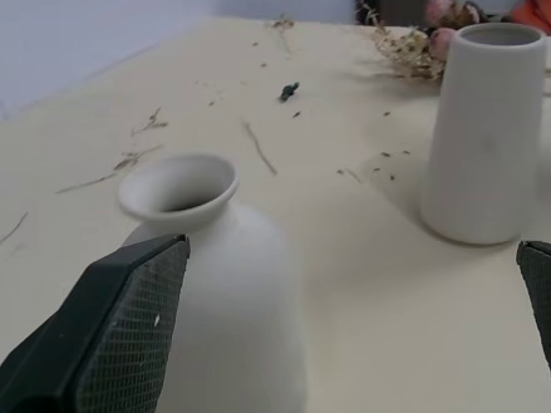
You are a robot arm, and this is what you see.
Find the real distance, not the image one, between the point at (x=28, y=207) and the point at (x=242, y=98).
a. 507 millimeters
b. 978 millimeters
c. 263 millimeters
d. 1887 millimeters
c
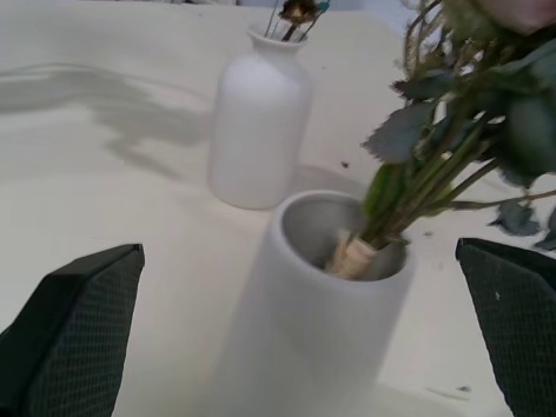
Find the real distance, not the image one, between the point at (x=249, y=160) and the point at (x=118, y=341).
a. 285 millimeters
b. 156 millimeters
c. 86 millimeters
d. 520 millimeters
a
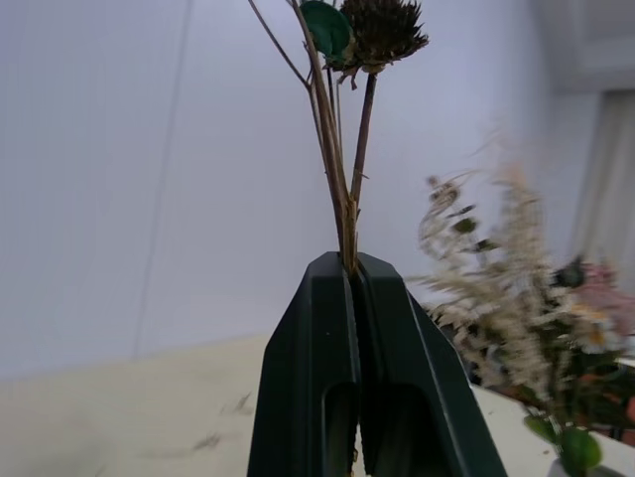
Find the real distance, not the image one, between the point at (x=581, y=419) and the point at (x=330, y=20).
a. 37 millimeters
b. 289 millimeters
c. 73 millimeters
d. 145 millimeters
b
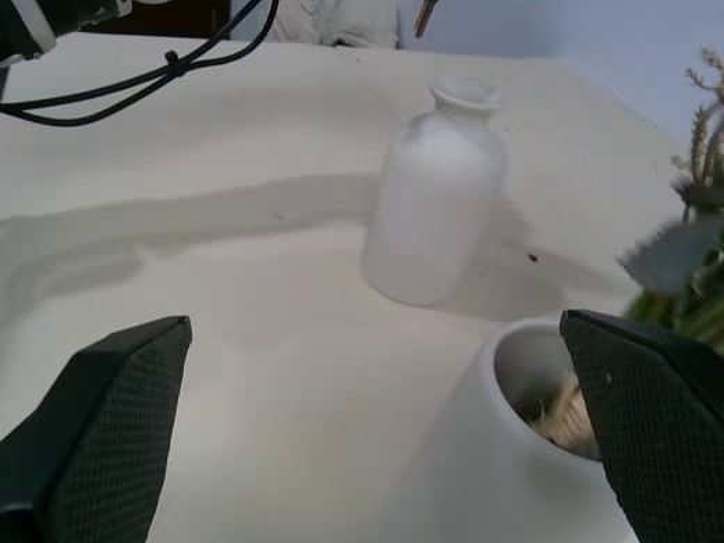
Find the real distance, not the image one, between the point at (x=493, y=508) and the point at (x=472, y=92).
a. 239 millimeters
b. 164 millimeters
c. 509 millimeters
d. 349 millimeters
a
